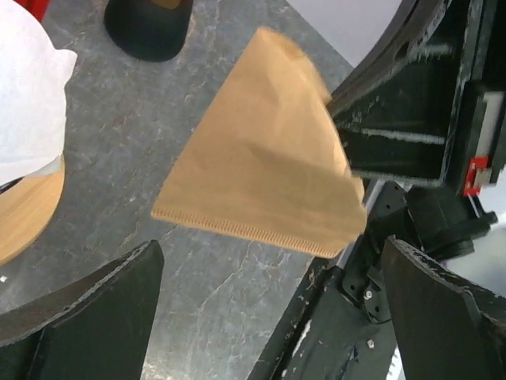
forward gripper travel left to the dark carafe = 335 mm
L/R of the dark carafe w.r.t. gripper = Left
